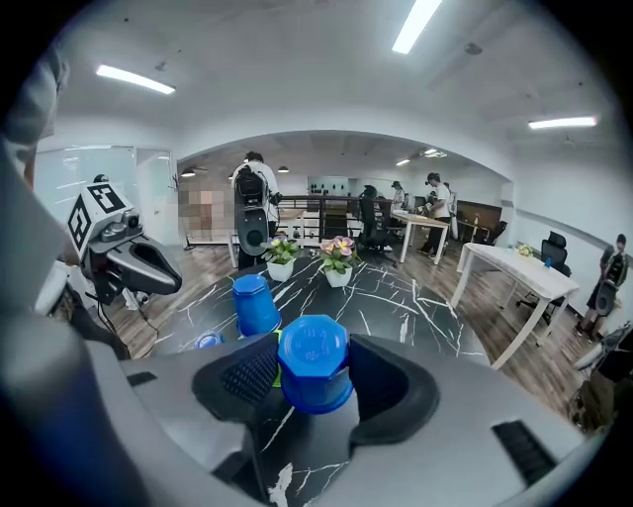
Input: The surface at 363,209 — depth? Answer in a sentence.
Output: The camera is 197.8 centimetres from the surface at 363,209.
Input: Give a pixel on an upside-down blue cup, and its distance along the optical axis in centimeters.
Output: 255,306, 19.0 centimetres
Input: Give a pixel on a small blue cup, and its distance along the optical axis in centimeters.
Output: 209,340, 18.3 centimetres
Input: Camera-to-surface at 442,163 range? Answer in a sentence.
Output: I'd estimate 338.7 centimetres.
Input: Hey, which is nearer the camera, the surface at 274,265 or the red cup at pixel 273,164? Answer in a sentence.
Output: The camera can't see the red cup from here.
